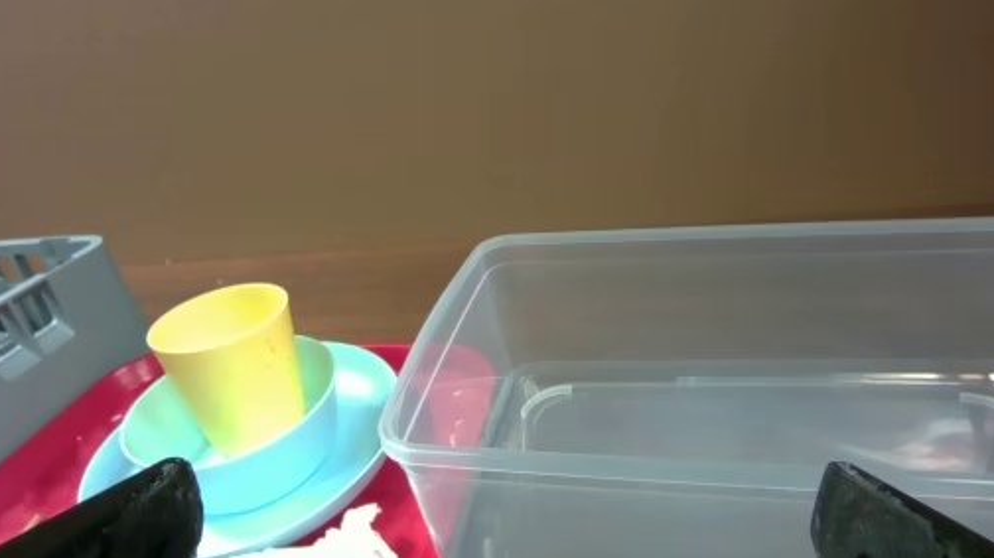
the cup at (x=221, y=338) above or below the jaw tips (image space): above
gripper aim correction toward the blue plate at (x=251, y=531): 130 millimetres left, 188 millimetres down
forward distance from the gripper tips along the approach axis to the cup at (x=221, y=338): 235 millimetres
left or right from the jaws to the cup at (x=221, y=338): left
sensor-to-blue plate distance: 321 millimetres
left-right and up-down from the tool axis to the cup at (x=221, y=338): 162 millimetres left, 120 millimetres down
